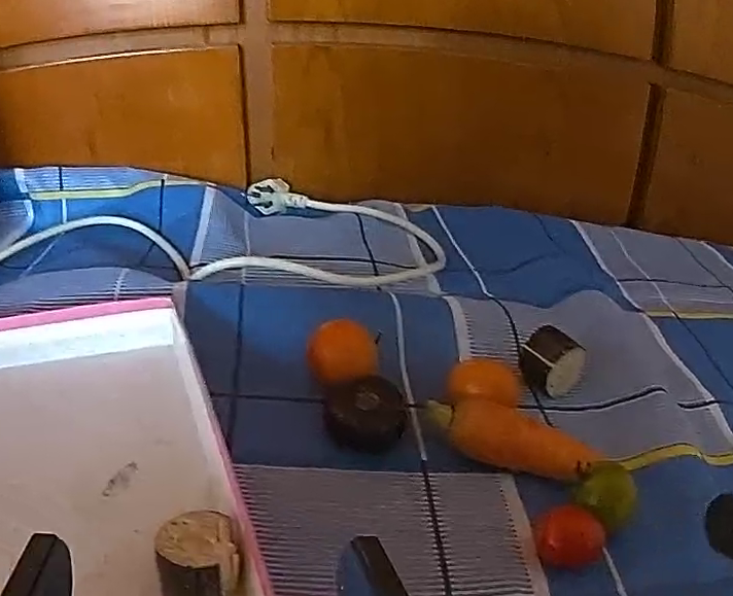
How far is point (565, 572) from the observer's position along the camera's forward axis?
243 mm

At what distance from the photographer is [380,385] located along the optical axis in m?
0.313

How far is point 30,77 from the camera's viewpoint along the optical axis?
1.526ft

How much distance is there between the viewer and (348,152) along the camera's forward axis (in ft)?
1.805

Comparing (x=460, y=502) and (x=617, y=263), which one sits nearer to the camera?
(x=460, y=502)

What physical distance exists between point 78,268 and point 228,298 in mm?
116

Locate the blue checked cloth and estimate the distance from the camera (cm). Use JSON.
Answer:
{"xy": [723, 365], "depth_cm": 40.7}

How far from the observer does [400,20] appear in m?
0.499

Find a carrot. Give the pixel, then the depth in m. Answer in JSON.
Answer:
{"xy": [512, 440], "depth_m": 0.289}

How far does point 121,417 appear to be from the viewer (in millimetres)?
288

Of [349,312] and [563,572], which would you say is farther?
[349,312]

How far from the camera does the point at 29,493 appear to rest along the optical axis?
0.778ft

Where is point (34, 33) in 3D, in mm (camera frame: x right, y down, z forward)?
(-261, -234, 448)

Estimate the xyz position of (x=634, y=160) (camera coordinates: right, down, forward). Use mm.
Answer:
(275, -141, 589)

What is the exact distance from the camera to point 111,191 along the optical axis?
507 mm

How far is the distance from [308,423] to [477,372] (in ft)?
0.297

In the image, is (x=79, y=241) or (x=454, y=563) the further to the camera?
(x=79, y=241)

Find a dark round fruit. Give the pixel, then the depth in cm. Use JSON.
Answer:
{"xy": [364, 414], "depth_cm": 29.5}

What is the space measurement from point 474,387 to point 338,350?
7.2 centimetres

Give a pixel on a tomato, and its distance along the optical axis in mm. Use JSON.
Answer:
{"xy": [570, 535], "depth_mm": 241}

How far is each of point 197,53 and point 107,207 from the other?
0.501ft

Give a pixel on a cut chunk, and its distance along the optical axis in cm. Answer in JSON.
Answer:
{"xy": [200, 561], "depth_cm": 19.3}
